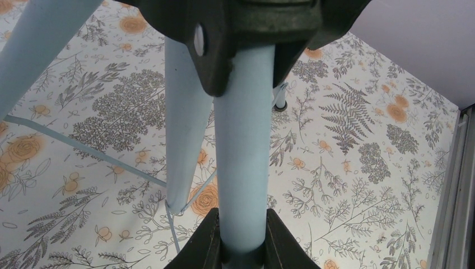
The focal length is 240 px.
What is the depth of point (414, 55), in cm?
54.8
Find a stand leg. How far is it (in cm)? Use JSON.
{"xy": [241, 106], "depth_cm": 5.6}
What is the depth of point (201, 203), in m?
0.275
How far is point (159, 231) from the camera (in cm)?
25.1
